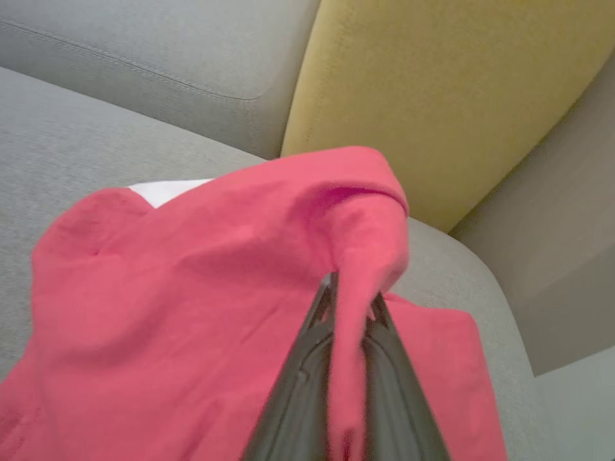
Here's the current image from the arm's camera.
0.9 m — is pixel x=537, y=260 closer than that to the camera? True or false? true
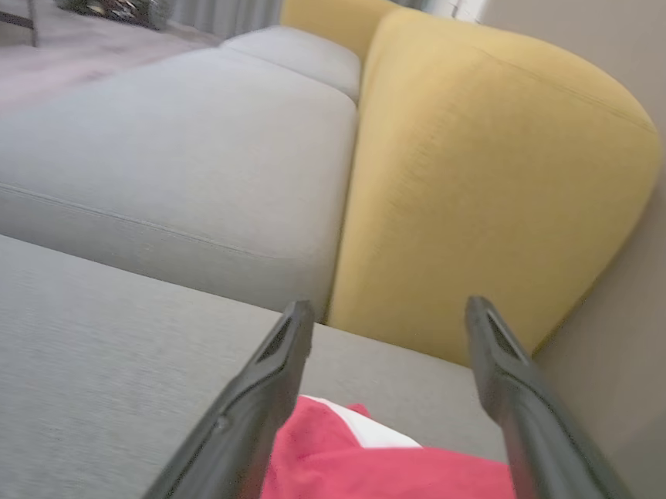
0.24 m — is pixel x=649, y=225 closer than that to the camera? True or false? false
